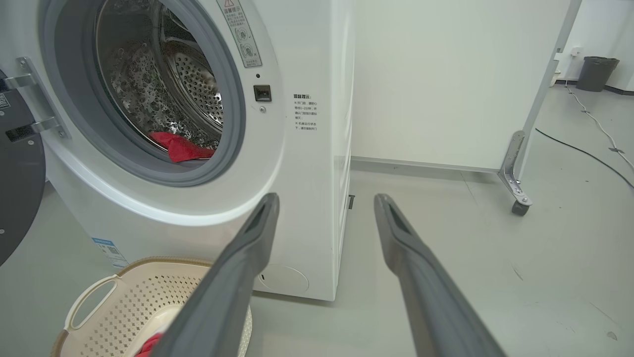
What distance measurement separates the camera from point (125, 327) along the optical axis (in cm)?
45.7

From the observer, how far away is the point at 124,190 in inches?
17.94

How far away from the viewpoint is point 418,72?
74.7cm

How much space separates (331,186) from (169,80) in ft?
1.97

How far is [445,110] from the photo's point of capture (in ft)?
2.61

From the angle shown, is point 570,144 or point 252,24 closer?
point 252,24

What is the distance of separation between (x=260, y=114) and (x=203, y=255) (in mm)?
334

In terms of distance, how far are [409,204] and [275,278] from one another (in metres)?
0.54

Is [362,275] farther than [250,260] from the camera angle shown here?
Yes

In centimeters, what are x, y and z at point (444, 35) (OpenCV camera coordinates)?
(36.3, -39.6, 67.9)

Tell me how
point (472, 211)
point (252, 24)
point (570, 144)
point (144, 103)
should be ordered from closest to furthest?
point (252, 24)
point (144, 103)
point (472, 211)
point (570, 144)

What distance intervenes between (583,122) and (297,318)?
1.99 metres

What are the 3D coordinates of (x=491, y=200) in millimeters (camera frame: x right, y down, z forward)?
(618, 85, 845)

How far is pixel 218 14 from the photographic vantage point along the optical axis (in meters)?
0.27

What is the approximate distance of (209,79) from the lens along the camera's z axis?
67.5cm

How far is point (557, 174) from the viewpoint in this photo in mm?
960

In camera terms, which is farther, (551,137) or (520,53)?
(551,137)

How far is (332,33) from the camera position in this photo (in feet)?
0.81

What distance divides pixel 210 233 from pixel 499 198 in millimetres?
933

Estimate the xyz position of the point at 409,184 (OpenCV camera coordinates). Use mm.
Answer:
(360, 32, 938)

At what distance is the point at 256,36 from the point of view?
27.3cm

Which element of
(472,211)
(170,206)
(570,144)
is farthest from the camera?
(570,144)

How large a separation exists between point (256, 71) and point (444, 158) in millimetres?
810
